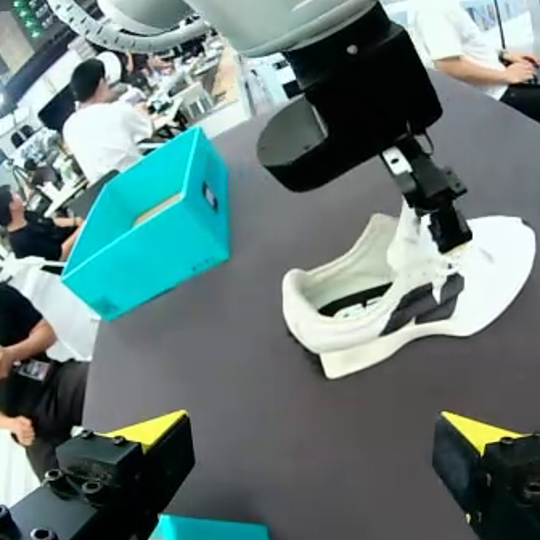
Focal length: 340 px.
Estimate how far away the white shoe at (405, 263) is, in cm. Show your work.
Physical size ~ 12.2 cm
Edge pixels: (391, 218), (428, 334)
Size in pixels = sqrt((428 - 391)**2 + (334 - 218)**2) = 122 px
Depth = focal length * physical size / size in pixels = 340 * 12.2 / 122 = 34.0 cm
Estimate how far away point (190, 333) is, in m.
0.486
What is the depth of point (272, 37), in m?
0.116
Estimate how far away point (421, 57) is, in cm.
102.5
